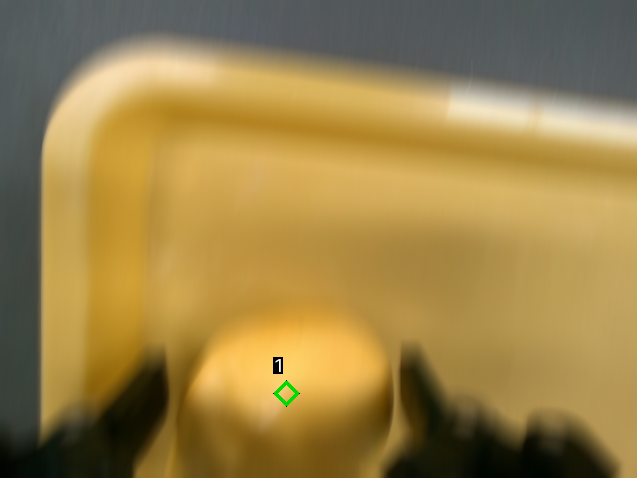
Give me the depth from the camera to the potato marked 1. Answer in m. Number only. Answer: 0.13
